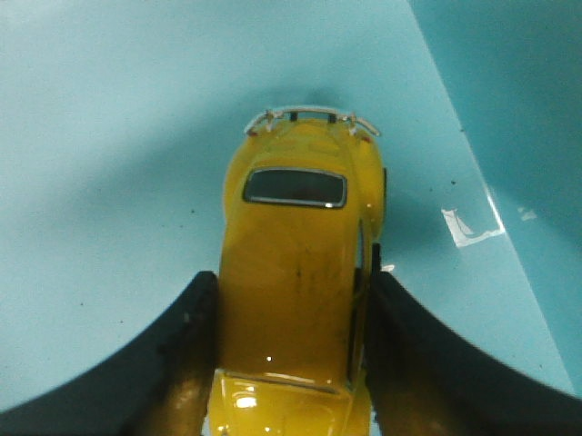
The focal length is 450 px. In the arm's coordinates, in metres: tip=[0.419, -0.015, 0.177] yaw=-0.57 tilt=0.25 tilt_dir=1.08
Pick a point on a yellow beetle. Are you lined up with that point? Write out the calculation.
Yellow beetle: at (296, 273)
Spot straight below the gripper: (290, 327)
Offset right in the image ≈ 0.001 m
Offset up in the image ≈ 0.017 m
Image right, in the arm's axes = (cos(yaw), sin(yaw)) = (cos(-0.57), sin(-0.57)) = (0.842, -0.540)
Image up, in the arm's axes = (-sin(yaw), cos(yaw)) = (0.540, 0.842)
Move = offset right × image right + offset up × image up = 0.001 × (0.842, -0.540) + 0.017 × (0.540, 0.842) = (0.010, 0.014) m
Goal = tip + move = (0.419, -0.015) + (0.010, 0.014) = (0.429, -0.001) m
Length of the move = √(0.010² + 0.014²) = 0.017 m
Lined up (within 0.02 m)? 0.017 < 0.02, so yes
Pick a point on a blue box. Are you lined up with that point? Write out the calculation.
Blue box: at (110, 136)
Spot straight below the gripper: (290, 327)
Offset right in the image ≈ -0.069 m
Offset up in the image ≈ 0.047 m
Image right, in the arm's axes = (cos(yaw), sin(yaw)) = (cos(-0.57), sin(-0.57)) = (0.842, -0.540)
Image up, in the arm's axes = (-sin(yaw), cos(yaw)) = (0.540, 0.842)
Move = offset right × image right + offset up × image up = -0.069 × (0.842, -0.540) + 0.047 × (0.540, 0.842) = (-0.033, 0.077) m
Goal = tip + move = (0.419, -0.015) + (-0.033, 0.077) = (0.386, 0.062) m
Length of the move = √((-0.033)² + 0.077²) = 0.084 m
Lined up (within 0.02 m)? 0.084 ≥ 0.02, so no
